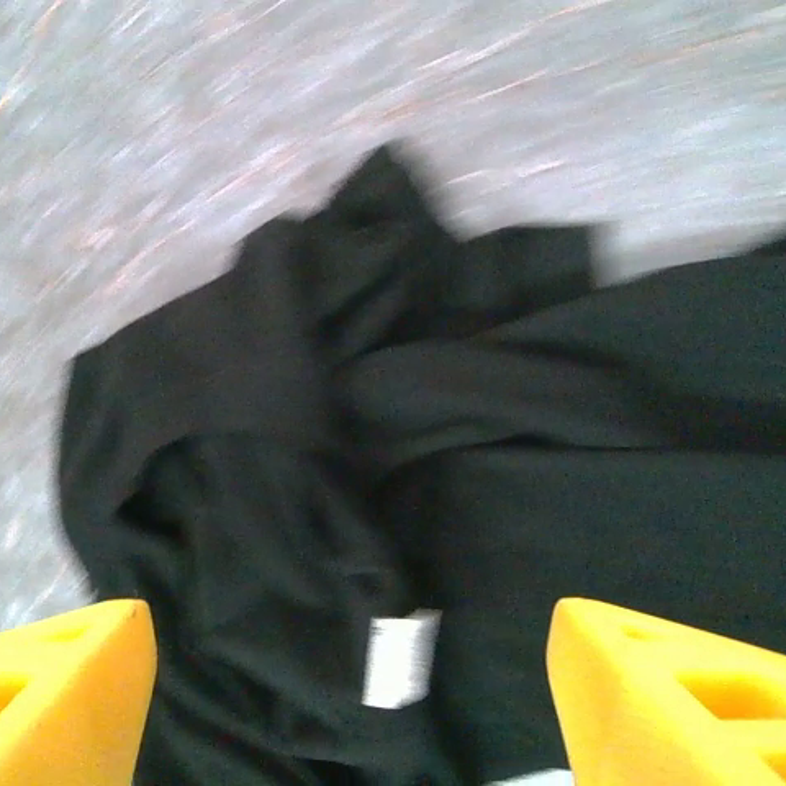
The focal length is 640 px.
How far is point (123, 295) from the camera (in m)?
0.370
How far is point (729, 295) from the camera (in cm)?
22.5
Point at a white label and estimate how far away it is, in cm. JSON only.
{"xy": [402, 642], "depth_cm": 22.8}
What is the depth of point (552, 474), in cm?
22.8
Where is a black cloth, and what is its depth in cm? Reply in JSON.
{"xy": [395, 418], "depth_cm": 24.6}
